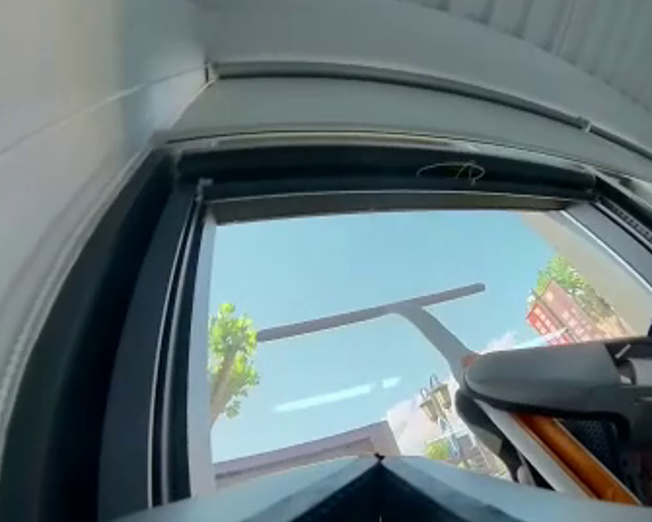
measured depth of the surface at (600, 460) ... 8.2 centimetres
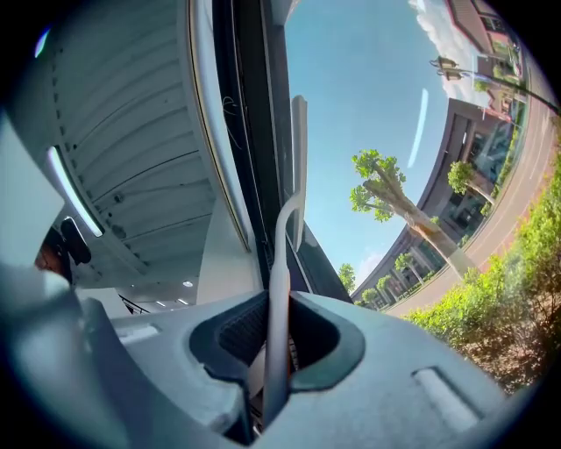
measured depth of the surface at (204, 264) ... 45.2 centimetres
